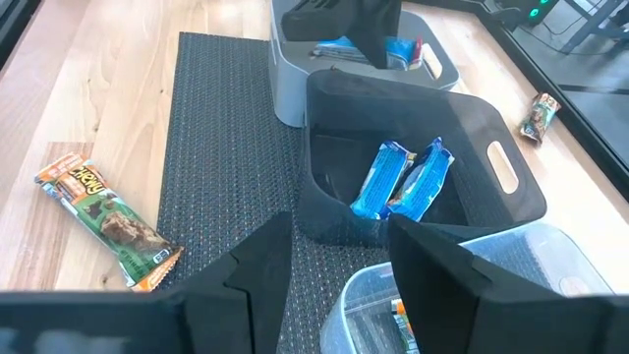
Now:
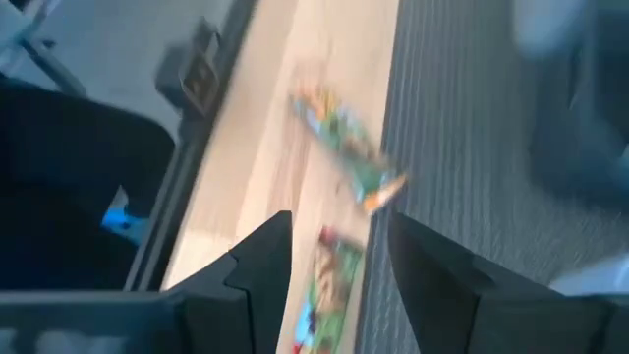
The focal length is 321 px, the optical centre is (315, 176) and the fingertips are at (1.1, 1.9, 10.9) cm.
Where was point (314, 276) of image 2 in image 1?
out of view
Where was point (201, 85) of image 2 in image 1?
out of view
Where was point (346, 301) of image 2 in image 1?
out of view
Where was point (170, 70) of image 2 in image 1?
out of view
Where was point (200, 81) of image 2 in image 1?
out of view
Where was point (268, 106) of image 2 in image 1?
[8, 198]
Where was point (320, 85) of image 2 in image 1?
[81, 166]
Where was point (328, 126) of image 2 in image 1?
[88, 209]
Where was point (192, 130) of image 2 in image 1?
out of view
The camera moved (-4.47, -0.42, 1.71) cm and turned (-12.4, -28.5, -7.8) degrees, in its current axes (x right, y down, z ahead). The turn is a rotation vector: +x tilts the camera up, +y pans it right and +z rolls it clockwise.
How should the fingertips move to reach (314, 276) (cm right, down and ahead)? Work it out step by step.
In image 1: out of view, so can't triangulate
Depth by eye: about 22.1 cm
Right of the camera = (x - centre x) * depth / focal length = (314 - 315) * 22.1 / 321 = -0.1 cm
Down from the camera = (y - centre y) * depth / focal length = (276 - 176) * 22.1 / 321 = 6.9 cm
Offset = (right, down, depth) - fingertips = (-0.1, 6.9, 22.1) - (1.1, 1.9, 10.9) = (-1.2, 5.0, 11.2) cm
Would closing now pinch that exact spot? no
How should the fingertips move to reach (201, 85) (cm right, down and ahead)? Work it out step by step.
In image 1: out of view, so can't triangulate
Depth by eye: about 28.3 cm
Right of the camera = (x - centre x) * depth / focal length = (201 - 315) * 28.3 / 321 = -10.1 cm
Down from the camera = (y - centre y) * depth / focal length = (85 - 176) * 28.3 / 321 = -8.0 cm
Offset = (right, down, depth) - fingertips = (-10.1, -8.0, 28.3) - (1.1, 1.9, 10.9) = (-11.2, -9.9, 17.4) cm
Would closing now pinch that exact spot? no
